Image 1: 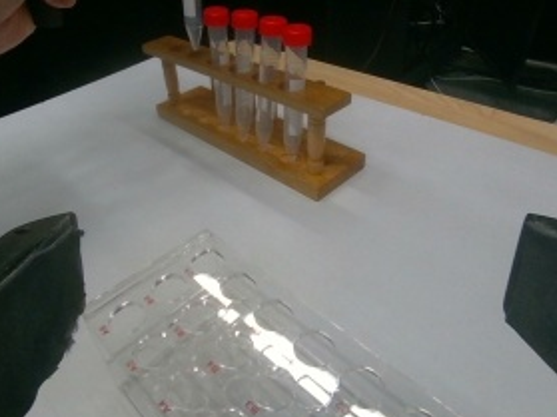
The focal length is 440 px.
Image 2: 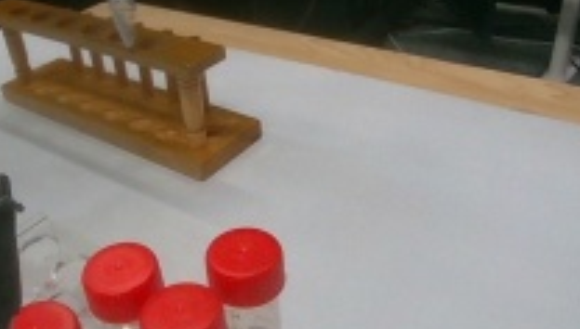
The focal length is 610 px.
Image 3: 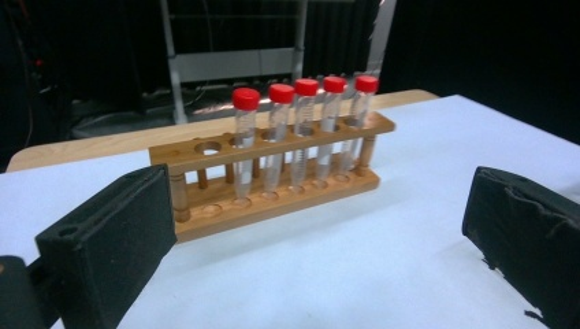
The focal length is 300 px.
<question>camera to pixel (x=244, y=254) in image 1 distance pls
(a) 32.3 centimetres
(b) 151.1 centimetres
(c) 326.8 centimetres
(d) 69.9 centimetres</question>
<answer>(a)</answer>
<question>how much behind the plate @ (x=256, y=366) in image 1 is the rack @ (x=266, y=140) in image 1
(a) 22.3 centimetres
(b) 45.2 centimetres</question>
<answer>(a)</answer>
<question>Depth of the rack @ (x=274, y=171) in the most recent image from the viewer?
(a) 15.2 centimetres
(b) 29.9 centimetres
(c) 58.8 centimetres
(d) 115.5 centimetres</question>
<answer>(b)</answer>
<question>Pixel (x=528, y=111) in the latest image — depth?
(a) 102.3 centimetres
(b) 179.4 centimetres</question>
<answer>(a)</answer>
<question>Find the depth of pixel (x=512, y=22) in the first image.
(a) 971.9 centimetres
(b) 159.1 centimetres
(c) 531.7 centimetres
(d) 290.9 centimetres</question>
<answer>(b)</answer>
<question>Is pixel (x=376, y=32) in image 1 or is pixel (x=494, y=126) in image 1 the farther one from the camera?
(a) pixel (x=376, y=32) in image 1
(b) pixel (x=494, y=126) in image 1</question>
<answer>(a)</answer>
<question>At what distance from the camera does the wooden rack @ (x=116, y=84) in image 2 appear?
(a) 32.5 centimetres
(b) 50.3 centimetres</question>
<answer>(b)</answer>
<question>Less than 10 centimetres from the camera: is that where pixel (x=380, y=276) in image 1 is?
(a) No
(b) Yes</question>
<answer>(a)</answer>
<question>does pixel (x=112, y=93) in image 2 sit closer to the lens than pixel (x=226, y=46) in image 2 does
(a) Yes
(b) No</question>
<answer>(a)</answer>
